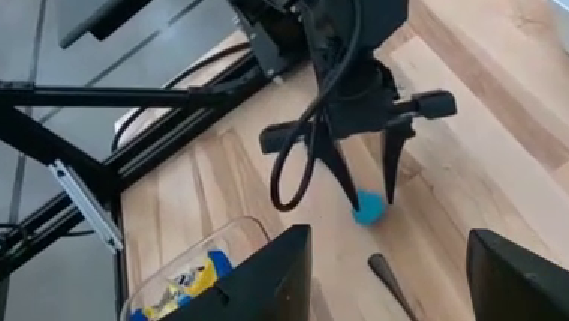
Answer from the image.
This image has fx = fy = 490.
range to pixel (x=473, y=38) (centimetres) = 56.3
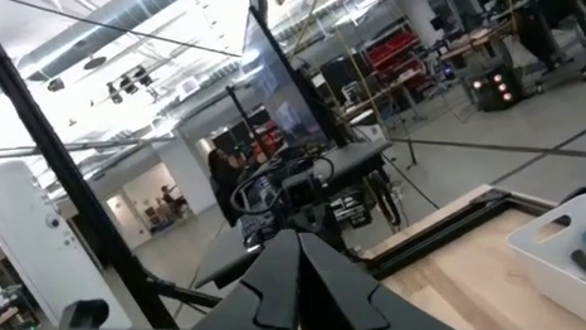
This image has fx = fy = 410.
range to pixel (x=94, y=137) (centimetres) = 495.9
